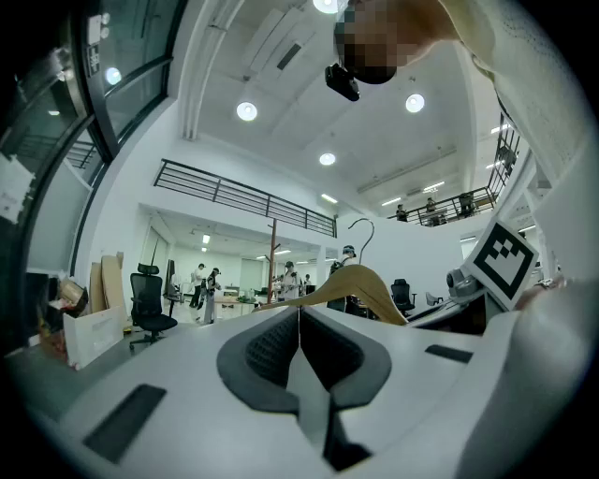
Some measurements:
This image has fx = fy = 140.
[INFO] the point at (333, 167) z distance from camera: 5.73 m
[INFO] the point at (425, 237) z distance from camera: 3.89 m
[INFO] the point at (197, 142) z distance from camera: 3.53 m
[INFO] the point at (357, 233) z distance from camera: 5.69 m
